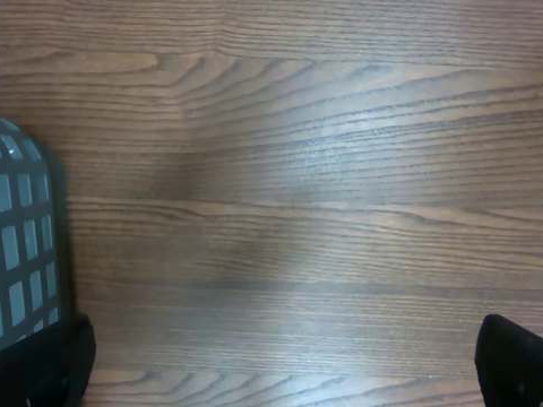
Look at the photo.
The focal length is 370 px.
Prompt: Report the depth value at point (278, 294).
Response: 33.1 centimeters

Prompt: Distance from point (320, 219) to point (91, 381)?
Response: 26.1 centimeters

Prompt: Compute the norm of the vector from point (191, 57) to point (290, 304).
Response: 23.1 centimeters

